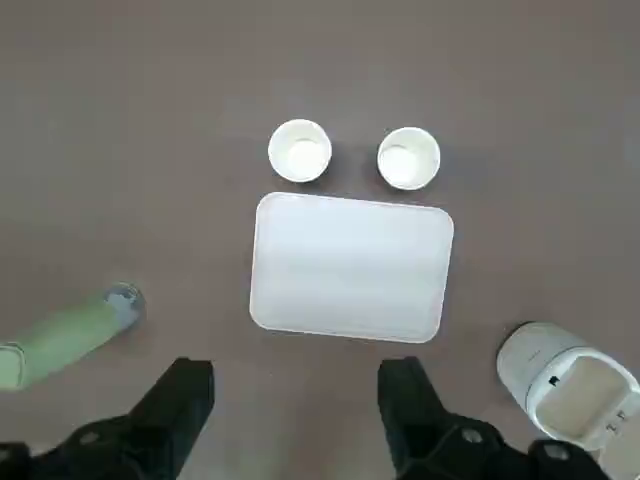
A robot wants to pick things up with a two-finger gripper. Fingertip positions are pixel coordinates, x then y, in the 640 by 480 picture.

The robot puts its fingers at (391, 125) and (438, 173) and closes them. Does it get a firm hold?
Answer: Yes

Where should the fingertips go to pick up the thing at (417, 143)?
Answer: [[397, 124], [433, 180]]

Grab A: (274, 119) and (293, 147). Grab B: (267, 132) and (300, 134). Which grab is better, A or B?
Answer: A

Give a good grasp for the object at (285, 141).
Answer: [[268, 163], [322, 125]]

